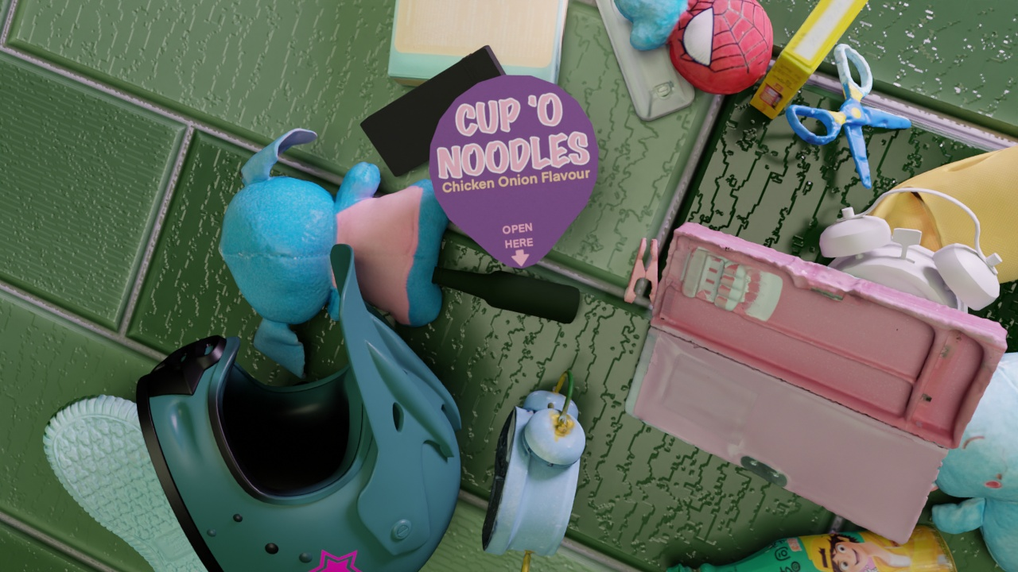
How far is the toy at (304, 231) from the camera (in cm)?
62.8
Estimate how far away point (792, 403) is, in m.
0.53
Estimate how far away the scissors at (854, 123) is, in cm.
56.1
